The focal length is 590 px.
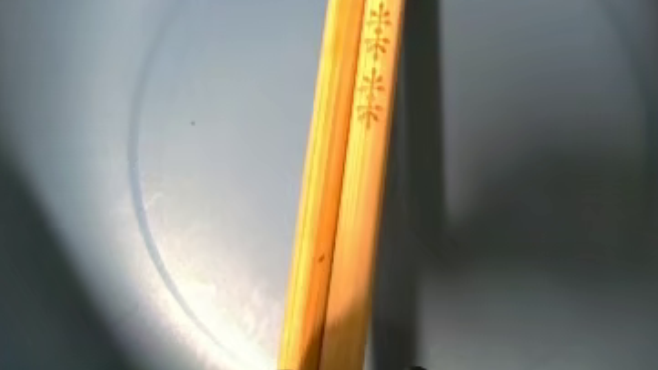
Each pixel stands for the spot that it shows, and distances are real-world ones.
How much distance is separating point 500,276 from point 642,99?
0.047 m

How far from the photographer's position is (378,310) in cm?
13.2

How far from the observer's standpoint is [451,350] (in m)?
0.130

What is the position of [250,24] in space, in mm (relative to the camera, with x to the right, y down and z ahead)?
(-17, -36, 134)

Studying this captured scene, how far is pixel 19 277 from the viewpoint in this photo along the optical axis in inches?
5.06

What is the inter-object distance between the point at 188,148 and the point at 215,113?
0.010 metres

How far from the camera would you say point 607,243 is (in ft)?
0.402

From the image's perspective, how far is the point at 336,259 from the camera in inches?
4.04

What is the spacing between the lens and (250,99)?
13.5cm

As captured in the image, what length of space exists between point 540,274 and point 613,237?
0.017 meters

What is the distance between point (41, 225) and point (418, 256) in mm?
85

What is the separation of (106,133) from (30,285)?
0.038 metres

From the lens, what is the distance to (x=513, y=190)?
0.416 feet

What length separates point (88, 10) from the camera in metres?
0.132

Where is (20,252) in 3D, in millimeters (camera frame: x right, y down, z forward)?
(-68, 15, 130)

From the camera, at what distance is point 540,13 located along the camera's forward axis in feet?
0.410

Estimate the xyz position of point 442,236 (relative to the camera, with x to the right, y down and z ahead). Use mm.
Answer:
(25, 11, 129)

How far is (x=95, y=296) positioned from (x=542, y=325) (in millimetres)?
101
